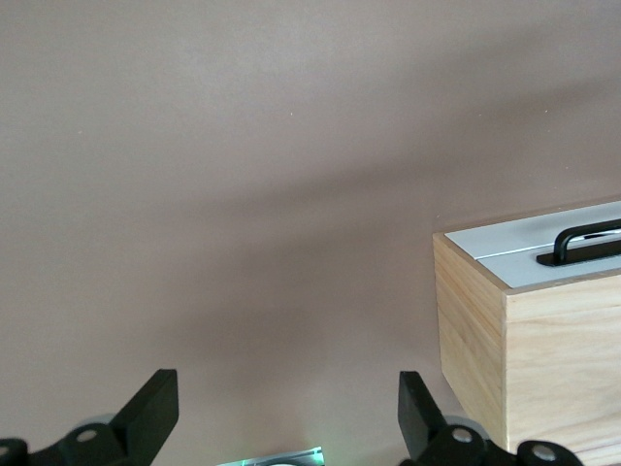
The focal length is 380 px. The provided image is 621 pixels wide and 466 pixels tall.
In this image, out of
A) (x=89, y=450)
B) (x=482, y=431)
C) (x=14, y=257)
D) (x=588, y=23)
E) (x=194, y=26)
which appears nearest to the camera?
(x=89, y=450)

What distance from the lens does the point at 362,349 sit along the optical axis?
602 mm

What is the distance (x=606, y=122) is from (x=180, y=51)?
1.899ft

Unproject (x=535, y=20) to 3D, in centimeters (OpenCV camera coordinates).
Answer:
(27.9, -27.2, 47.0)

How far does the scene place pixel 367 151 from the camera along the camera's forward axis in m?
0.508

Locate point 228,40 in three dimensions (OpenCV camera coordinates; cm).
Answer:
(-10.3, -23.8, 45.1)

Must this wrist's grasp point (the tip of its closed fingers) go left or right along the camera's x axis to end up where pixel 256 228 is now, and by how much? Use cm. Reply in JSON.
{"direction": "left", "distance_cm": 7.0}

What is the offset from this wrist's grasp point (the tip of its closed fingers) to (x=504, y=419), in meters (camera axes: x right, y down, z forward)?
(0.221, 0.139, 0.247)

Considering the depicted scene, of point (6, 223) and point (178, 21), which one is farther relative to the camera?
point (6, 223)

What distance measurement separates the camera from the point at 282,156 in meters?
0.501

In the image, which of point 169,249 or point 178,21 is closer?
point 178,21

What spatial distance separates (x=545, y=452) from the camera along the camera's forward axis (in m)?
0.093

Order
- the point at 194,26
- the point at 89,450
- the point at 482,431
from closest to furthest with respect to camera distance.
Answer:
1. the point at 89,450
2. the point at 482,431
3. the point at 194,26

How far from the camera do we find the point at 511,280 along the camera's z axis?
38.9 centimetres

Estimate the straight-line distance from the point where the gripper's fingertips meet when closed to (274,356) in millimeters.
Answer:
451

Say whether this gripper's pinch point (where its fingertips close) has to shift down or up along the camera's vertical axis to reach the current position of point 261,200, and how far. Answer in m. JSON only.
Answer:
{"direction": "up", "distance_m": 0.113}

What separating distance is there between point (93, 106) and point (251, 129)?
0.196 meters

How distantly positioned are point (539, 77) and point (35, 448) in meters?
0.944

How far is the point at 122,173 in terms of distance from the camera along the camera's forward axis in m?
0.492

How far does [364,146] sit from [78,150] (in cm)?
37.2

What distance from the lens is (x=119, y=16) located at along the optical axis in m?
0.434

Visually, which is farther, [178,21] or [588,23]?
[588,23]

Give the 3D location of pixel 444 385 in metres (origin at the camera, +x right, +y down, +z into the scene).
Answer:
(0.223, 0.252, 0.635)

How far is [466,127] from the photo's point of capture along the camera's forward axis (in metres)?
0.508

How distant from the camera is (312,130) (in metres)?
0.494

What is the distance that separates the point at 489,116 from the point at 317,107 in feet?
0.767

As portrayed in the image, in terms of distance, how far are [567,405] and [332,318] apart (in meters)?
0.308
